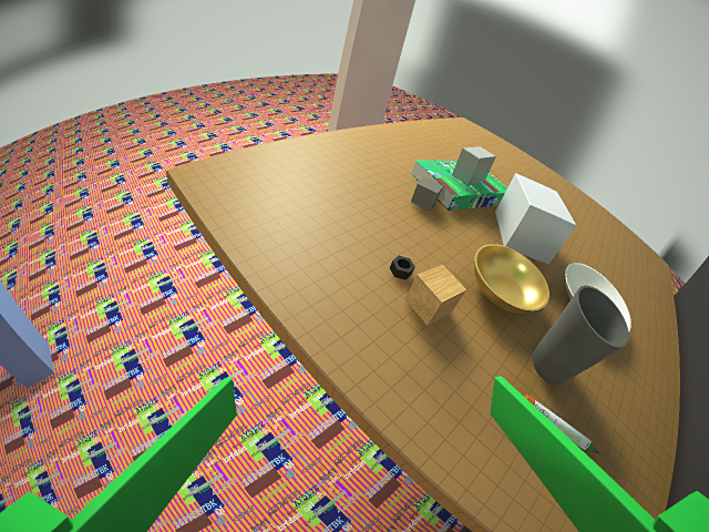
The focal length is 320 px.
Along the camera's viewing axis, the marker at (564, 427) is 26.2cm out.
The block at (434, 294) has a depth from the camera of 32.3cm.
By my estimate, the box at (533, 220) is 44.0cm from the camera.
